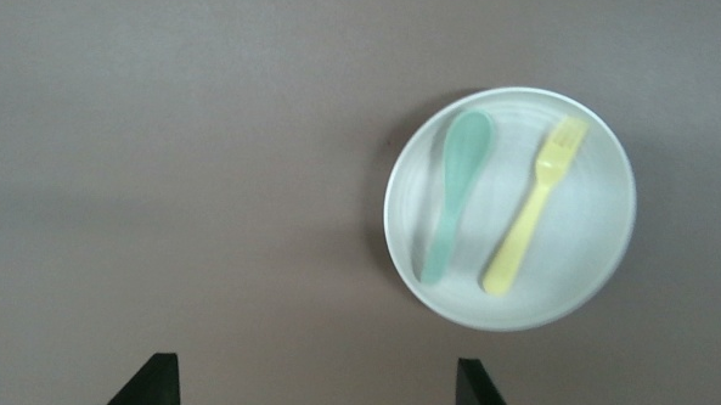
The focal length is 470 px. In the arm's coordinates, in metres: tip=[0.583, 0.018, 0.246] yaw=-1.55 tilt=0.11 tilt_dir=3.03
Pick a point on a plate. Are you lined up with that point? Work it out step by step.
Plate: pixel (510, 208)
Where the gripper would land: (340, 222)
Offset right in the picture ≈ 0.145 m
Offset up in the picture ≈ 0.011 m
Picture right, in the arm's axes = (cos(yaw), sin(yaw)) = (cos(-1.55), sin(-1.55)) = (0.021, -1.000)
Picture up, in the arm's axes = (-sin(yaw), cos(yaw)) = (1.000, 0.021)
Move = offset right * picture right + offset up * picture up = 0.145 * (0.021, -1.000) + 0.011 * (1.000, 0.021) = (0.014, -0.145) m
New position = tip + move = (0.583, 0.018) + (0.014, -0.145) = (0.597, -0.127) m
Length of the move = sqrt(0.014^2 + (-0.145)^2) = 0.146 m
Lined up (within 0.02 m)? 0.146 >= 0.02, so no
